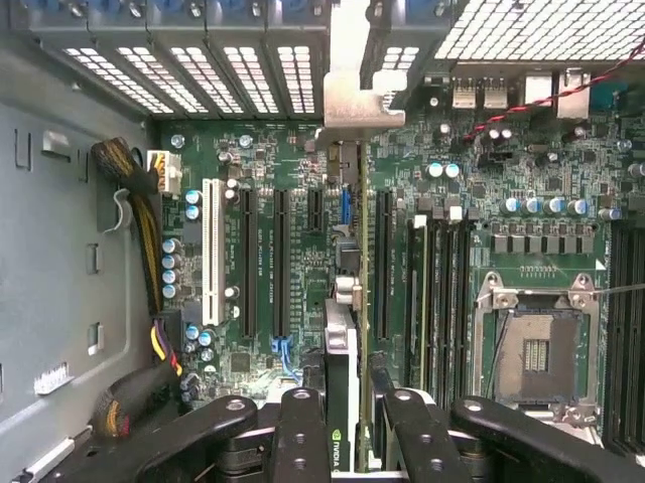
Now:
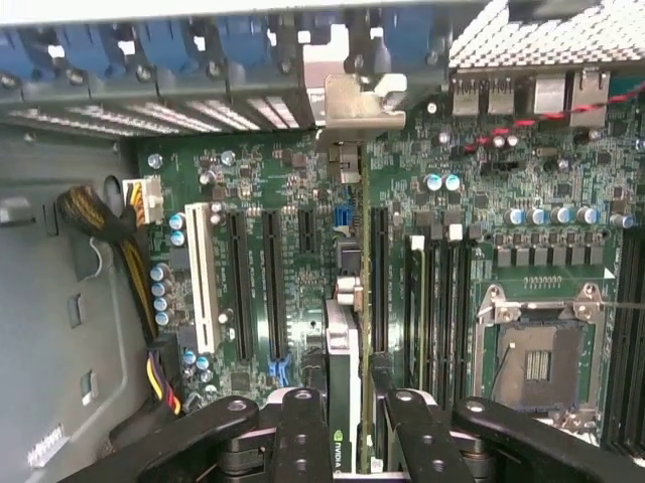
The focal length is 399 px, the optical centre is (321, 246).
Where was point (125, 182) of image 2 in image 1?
[150, 152]
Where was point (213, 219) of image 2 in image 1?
[227, 194]
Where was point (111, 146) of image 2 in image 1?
[139, 122]
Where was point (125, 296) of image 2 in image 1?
[136, 264]
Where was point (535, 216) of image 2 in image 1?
[529, 205]
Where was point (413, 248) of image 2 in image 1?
[416, 226]
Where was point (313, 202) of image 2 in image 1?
[323, 185]
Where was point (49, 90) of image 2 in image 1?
[111, 21]
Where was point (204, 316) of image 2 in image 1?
[211, 288]
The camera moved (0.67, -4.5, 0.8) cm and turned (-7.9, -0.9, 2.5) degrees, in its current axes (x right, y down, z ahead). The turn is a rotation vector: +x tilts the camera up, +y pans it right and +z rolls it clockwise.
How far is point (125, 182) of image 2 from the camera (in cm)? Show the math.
Match in image 1: (150, 152)
Lens distortion: small
With the camera's turn undone = (150, 152) rotated by (7.9, 0.9, -2.5) degrees = (145, 100)
Shift in y = 100 - 182 = -82 px
Pixels from centre = 100 - 246 = -146 px
Depth = (focal length * move down - pixels from centre * move ahead) / shift = (399 * (-4.5) - (-146) * 0.8) / (-82) = (-1795.5 - (-116.8)) / (-82) = -1678.7 / (-82) = 20.5 cm
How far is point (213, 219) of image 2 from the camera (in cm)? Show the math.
Match in image 1: (227, 194)
Lens distortion: small
With the camera's turn undone = (227, 194) rotated by (7.9, 0.9, -2.5) degrees = (228, 141)
Shift in y = 141 - 219 = -78 px
Pixels from centre = 141 - 246 = -105 px
Depth = (focal length * move down - pixels from centre * move ahead) / shift = (399 * (-4.5) - (-105) * 0.8) / (-78) = (-1795.5 - (-84)) / (-78) = -1711.5 / (-78) = 21.9 cm
